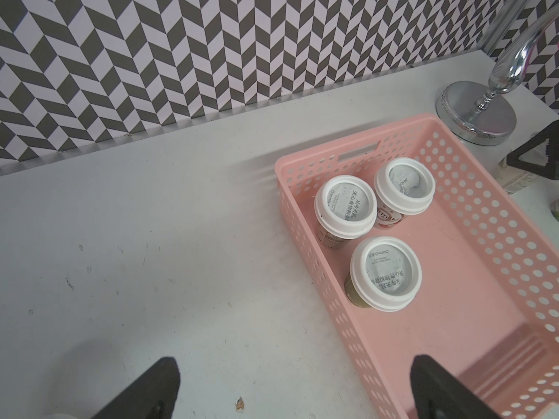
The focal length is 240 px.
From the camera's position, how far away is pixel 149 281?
290mm

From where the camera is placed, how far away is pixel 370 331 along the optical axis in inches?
11.20

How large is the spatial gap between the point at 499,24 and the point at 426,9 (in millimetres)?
289

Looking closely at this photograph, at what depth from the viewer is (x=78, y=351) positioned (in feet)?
0.820

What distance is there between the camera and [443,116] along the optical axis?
49.1 centimetres

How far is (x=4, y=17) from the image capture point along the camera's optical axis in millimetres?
263

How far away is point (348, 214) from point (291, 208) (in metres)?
0.067

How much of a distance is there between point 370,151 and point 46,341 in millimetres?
445

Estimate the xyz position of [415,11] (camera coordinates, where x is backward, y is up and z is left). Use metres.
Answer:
(-0.481, 0.353, -0.259)

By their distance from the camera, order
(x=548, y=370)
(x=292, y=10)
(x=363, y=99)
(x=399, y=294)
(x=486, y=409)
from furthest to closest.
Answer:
(x=363, y=99) > (x=292, y=10) > (x=548, y=370) > (x=399, y=294) > (x=486, y=409)

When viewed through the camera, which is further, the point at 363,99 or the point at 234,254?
the point at 363,99

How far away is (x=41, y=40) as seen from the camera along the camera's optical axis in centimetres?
28.6

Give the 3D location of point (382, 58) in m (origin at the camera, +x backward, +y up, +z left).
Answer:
(-0.532, 0.299, -0.220)

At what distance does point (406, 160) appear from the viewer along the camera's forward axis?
12.49 inches

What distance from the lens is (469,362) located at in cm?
27.7

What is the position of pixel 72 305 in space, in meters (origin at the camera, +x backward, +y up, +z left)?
(-0.271, -0.103, 0.234)

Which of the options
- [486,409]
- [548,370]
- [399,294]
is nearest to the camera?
[486,409]

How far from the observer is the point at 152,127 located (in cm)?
41.7

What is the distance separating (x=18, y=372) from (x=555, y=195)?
788 mm

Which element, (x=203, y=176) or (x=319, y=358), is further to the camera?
(x=203, y=176)

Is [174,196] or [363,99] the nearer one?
[174,196]

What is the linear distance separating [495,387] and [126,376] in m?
0.408

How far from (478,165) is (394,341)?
243mm
